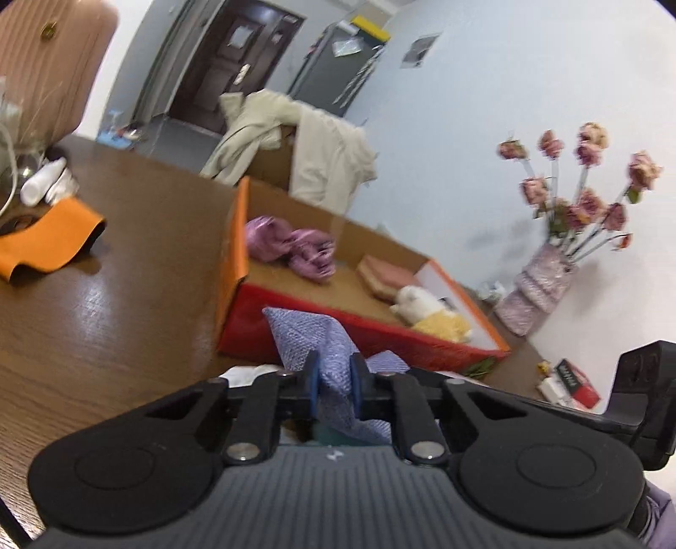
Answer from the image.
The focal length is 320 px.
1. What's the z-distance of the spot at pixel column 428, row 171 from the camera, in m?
About 1.37 meters
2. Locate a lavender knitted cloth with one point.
column 312, row 338
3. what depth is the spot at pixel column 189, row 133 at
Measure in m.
About 3.38 meters
